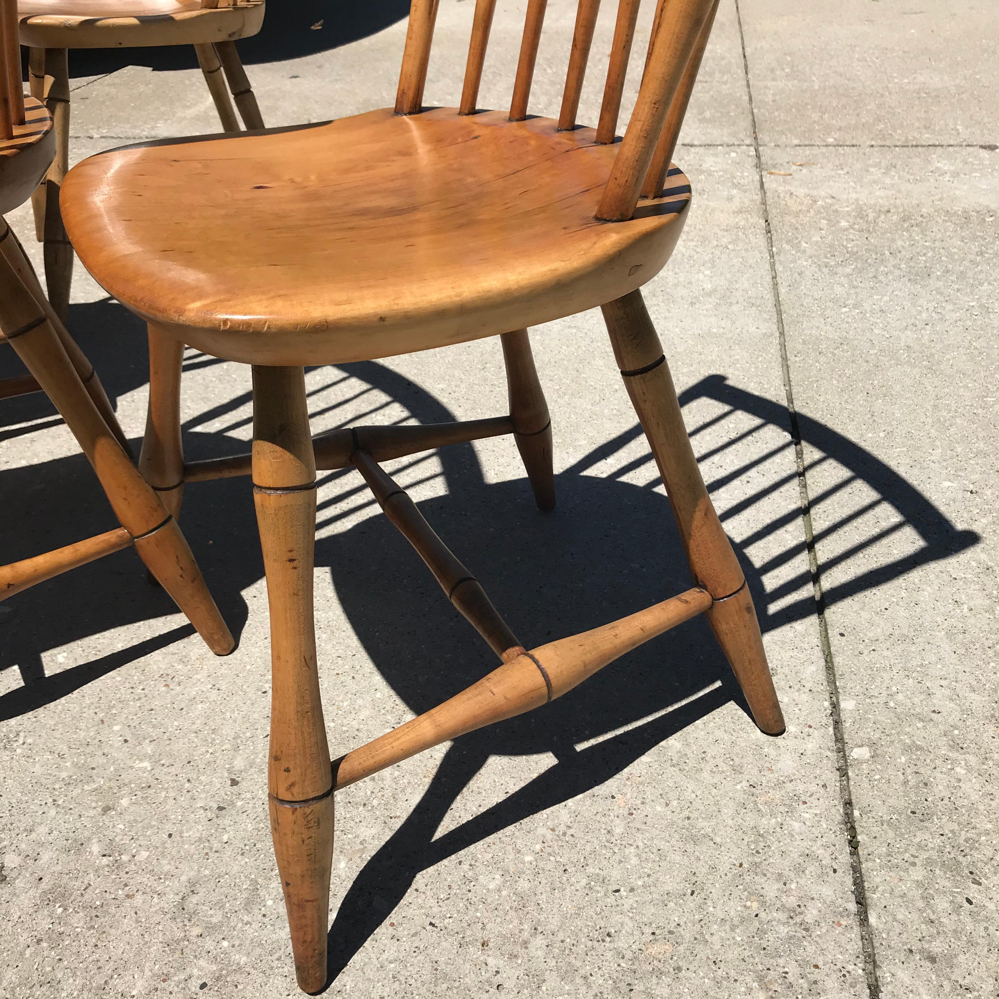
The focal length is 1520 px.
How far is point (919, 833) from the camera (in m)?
1.061
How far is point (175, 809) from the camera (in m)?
1.102
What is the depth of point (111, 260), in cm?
87.7
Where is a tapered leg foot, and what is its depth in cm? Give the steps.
Position in the image: (293, 666)
Edges: (278, 372), (313, 991)
Size in pixels = sqrt((313 - 278)^2 + (991 - 372)^2) = 620 px
Real size: about 38.0 cm
Distance = focal length * real size / size in pixels = 1520 * 38.0 / 620 = 93.2 cm
